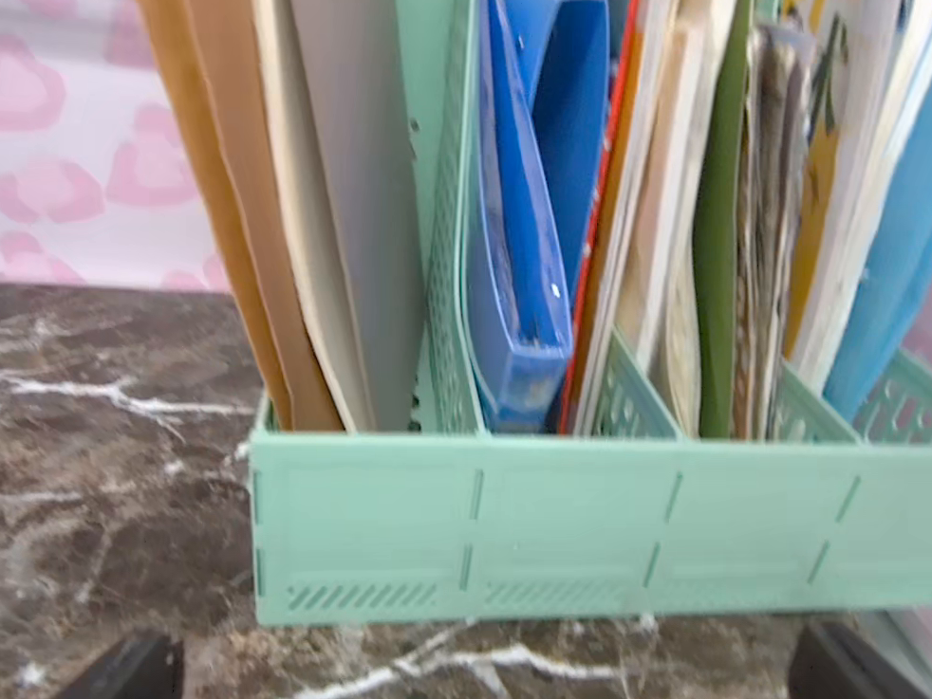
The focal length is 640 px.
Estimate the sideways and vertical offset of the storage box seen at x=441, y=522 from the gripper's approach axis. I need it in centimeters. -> To line the gripper up with the storage box seen at x=441, y=522 in its own frame, it should move 1.5 cm to the left and 9.4 cm down.
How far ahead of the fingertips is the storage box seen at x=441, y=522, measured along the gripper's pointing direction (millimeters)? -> 123 mm from the fingertips.
